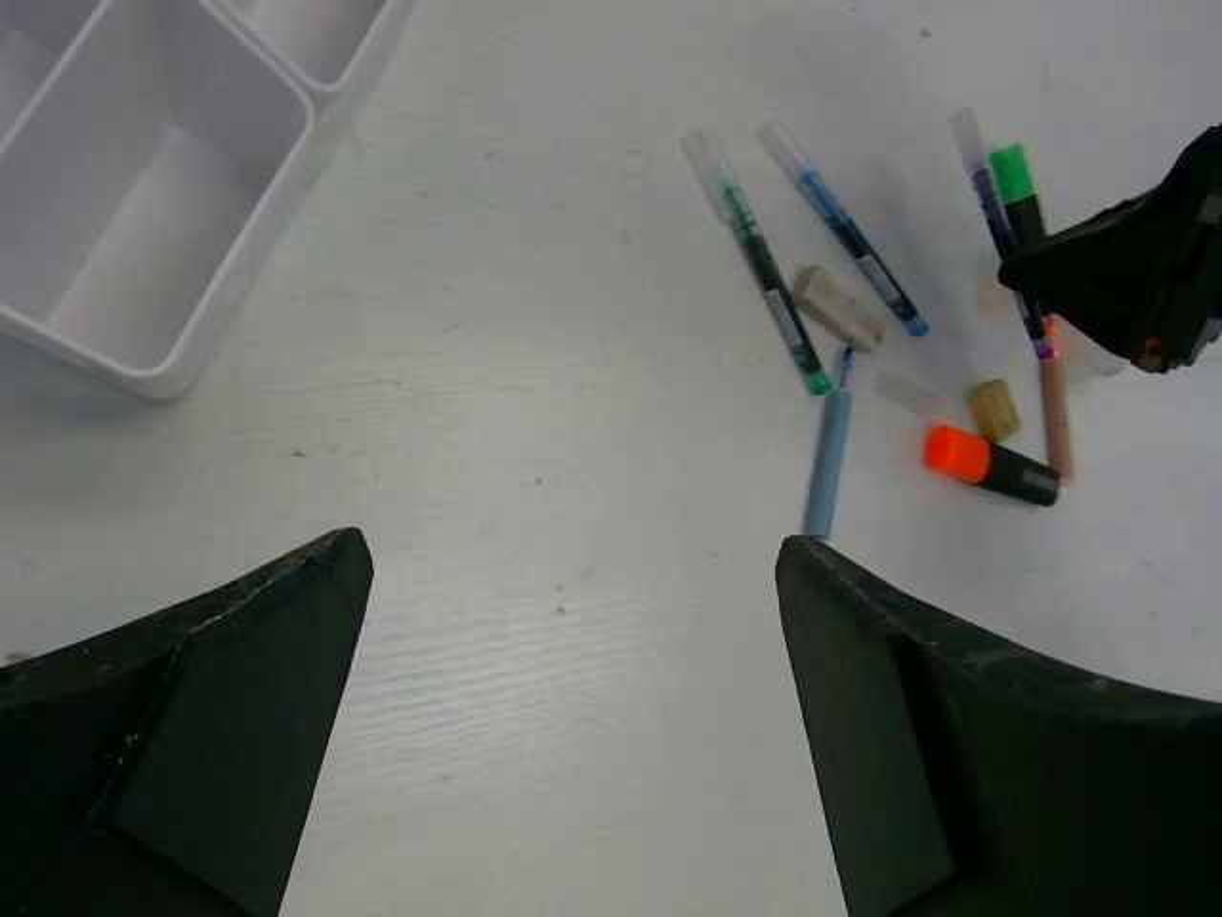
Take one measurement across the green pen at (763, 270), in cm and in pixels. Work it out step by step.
Physical size ≈ 14.2 cm
Edge pixels: (695, 133), (825, 392)
Size in pixels = sqrt((825 - 695)^2 + (392 - 133)^2) = 290 px
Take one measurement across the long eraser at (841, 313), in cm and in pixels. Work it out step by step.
Physical size ≈ 5.6 cm
Edge pixels: (798, 277), (877, 344)
Size in pixels = sqrt((877 - 798)^2 + (344 - 277)^2) = 104 px
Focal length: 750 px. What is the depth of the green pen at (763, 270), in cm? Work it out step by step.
Distance from the camera = focal length * physical size / size in pixels = 750 * 14.2 / 290 = 36.7 cm
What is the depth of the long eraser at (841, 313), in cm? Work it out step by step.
Distance from the camera = focal length * physical size / size in pixels = 750 * 5.6 / 104 = 40.4 cm
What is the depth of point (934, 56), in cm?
43.7
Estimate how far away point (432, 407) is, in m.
0.297
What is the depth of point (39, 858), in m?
0.067
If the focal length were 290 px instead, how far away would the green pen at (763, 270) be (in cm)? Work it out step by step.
Distance from the camera = focal length * physical size / size in pixels = 290 * 14.2 / 290 = 14.2 cm
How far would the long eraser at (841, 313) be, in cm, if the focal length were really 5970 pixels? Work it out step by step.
Distance from the camera = focal length * physical size / size in pixels = 5970 * 5.6 / 104 = 321.5 cm
